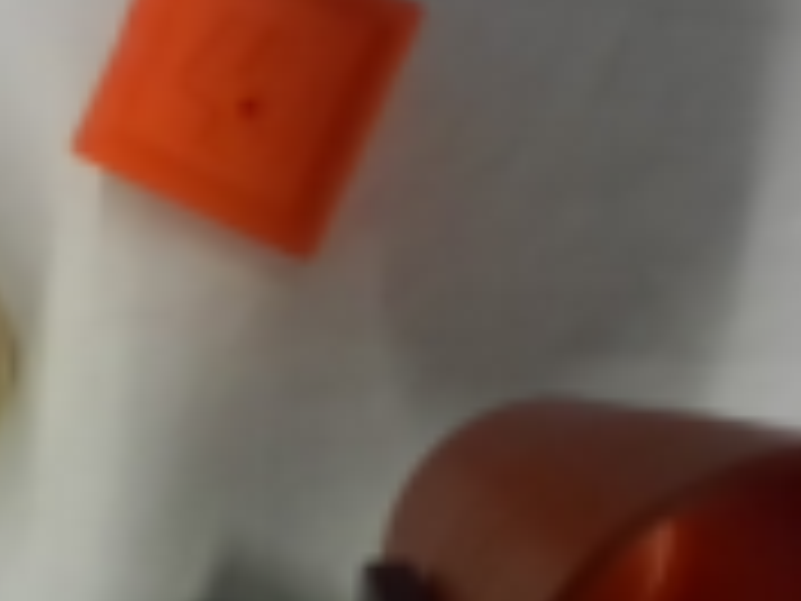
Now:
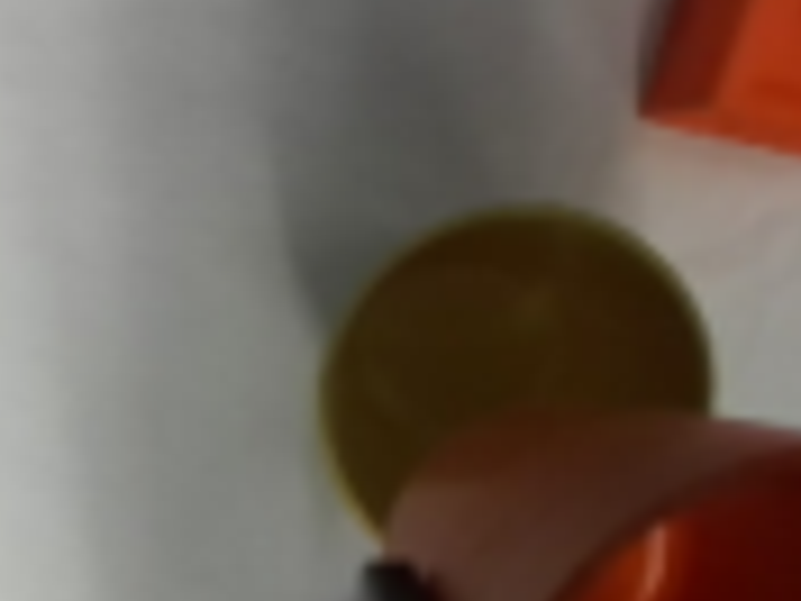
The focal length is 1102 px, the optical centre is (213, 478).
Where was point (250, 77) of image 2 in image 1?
out of view
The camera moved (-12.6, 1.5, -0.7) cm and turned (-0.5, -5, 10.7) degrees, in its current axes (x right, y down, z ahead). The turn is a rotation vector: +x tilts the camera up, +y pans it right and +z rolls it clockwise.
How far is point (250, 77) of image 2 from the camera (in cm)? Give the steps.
Same point in image 1: out of view, so can't triangulate
Estimated depth ≈ 28.6 cm
